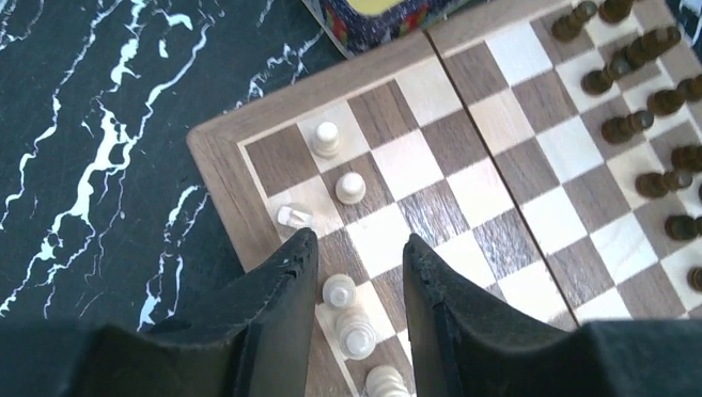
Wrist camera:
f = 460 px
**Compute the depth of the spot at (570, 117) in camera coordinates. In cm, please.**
Around 25.5 centimeters.

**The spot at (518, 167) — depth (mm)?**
250 millimeters, roughly.

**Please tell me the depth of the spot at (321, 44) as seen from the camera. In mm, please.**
It's about 281 millimeters away.

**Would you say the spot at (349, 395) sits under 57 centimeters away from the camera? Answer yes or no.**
yes

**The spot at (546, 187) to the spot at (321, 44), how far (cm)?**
They're about 15.6 centimeters apart.

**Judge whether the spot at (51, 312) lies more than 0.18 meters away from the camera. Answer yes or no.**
yes

